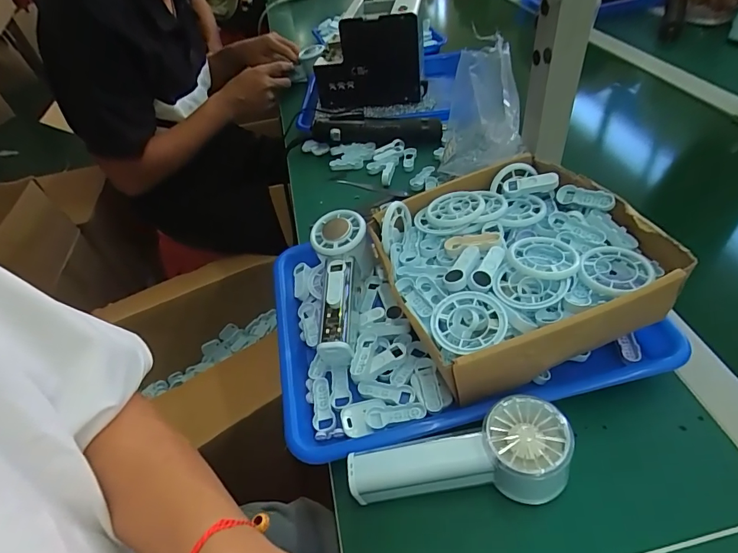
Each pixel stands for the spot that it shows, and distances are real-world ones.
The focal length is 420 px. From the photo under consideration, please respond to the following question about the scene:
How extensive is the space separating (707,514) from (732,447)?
57mm

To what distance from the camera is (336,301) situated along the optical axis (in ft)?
1.29

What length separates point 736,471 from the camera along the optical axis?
0.30 m

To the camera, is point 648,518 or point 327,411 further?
point 327,411

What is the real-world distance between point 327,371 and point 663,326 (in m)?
0.28

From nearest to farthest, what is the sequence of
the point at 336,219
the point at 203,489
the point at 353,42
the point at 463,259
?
the point at 203,489, the point at 463,259, the point at 336,219, the point at 353,42

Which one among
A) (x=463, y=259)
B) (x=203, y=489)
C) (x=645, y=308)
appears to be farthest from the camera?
(x=463, y=259)

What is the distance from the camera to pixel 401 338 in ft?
1.31

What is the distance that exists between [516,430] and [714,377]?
0.18 metres

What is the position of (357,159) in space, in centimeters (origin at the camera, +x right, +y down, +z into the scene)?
(-1.8, -17.9, 64.8)

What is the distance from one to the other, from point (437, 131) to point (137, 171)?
56.2 cm

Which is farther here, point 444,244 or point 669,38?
point 669,38

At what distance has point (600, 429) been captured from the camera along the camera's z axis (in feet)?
1.08

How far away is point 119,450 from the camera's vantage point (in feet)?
0.84

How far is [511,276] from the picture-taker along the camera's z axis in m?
0.35

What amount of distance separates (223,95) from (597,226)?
710 millimetres

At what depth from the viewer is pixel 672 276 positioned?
29.3 cm

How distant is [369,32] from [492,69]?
317 millimetres

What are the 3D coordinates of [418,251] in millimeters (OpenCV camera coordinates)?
(47, -24, 403)

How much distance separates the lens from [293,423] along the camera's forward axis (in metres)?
0.35

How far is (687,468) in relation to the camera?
0.30 meters

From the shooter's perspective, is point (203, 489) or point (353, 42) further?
point (353, 42)

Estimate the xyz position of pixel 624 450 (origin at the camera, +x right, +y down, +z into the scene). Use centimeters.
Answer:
(19.3, 13.1, 31.9)
